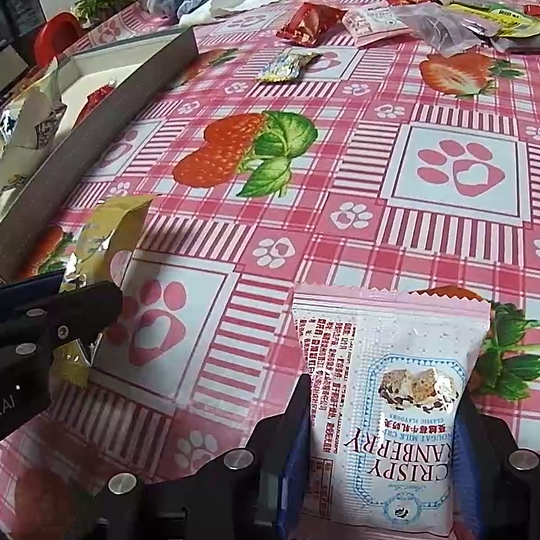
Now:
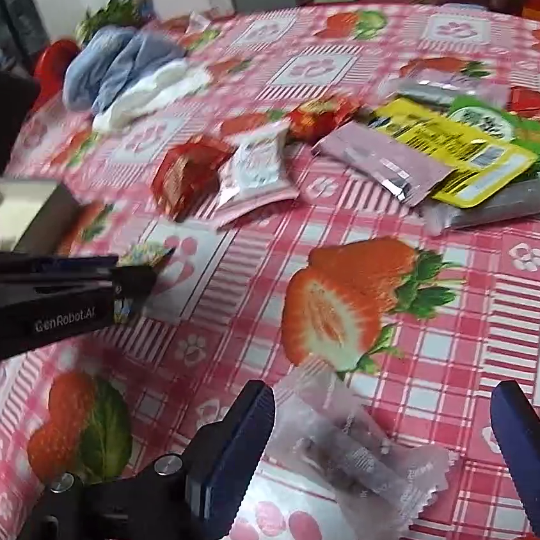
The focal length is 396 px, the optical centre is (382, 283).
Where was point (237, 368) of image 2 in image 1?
[398, 92]
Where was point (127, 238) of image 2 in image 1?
[266, 57]
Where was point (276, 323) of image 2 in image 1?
[419, 77]
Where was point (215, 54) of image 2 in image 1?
out of view
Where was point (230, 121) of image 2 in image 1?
hidden
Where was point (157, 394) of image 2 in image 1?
[334, 108]
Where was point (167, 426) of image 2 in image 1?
[350, 119]
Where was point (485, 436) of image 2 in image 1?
out of view
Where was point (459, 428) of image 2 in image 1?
out of view
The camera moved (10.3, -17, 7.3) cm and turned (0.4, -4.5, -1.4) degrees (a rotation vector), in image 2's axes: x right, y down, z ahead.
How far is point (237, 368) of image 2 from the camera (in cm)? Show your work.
Match in image 1: (398, 92)
Lens distortion: too large to triangulate
Depth by eye ≈ 17.6 cm
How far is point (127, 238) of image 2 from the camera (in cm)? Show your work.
Match in image 1: (266, 57)
Lens distortion: too large to triangulate
Depth by eye ≈ 23.3 cm
